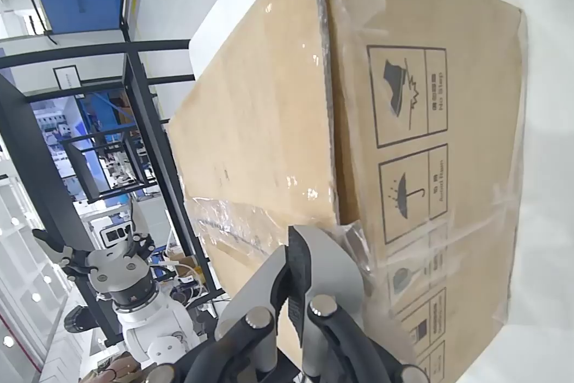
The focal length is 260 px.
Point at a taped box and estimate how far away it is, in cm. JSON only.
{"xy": [365, 91], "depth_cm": 9.9}
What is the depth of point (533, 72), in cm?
15.7
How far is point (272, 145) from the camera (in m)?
0.143
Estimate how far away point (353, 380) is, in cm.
6.6
